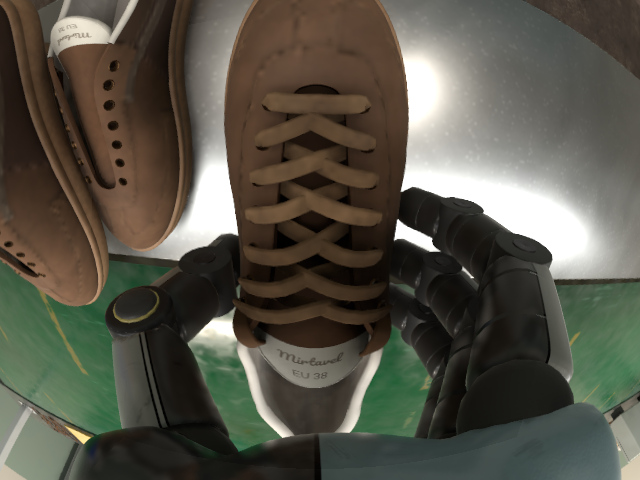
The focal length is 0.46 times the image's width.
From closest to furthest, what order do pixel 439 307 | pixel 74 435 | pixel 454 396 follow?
pixel 454 396 < pixel 439 307 < pixel 74 435

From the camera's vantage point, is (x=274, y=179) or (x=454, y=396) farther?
(x=274, y=179)

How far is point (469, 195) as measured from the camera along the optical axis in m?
0.227

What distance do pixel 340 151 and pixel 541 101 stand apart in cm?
22.5

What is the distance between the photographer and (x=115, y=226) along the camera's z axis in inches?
7.26

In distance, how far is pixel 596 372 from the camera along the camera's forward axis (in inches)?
16.78

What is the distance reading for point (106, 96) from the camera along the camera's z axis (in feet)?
0.381

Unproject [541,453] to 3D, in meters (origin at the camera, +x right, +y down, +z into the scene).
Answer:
(0.029, 0.028, 0.023)

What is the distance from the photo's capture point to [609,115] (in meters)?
0.179

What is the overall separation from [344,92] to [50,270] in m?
0.211

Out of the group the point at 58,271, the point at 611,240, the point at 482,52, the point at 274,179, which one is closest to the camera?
the point at 274,179

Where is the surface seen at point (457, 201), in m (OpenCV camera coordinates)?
(0.063, -0.018, 0.122)

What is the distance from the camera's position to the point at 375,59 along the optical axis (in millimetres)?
97

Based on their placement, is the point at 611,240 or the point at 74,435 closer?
the point at 611,240

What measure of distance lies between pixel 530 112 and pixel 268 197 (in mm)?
240

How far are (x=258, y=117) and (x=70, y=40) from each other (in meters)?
0.127

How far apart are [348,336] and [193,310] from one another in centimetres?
6.3

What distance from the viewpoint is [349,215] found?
0.318ft

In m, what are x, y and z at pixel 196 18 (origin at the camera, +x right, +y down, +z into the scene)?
(-0.092, -0.165, 0.160)

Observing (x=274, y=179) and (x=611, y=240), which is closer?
(x=274, y=179)

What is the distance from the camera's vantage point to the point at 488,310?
64 mm

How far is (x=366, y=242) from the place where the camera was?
10.3 centimetres

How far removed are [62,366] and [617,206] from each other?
3.113 ft
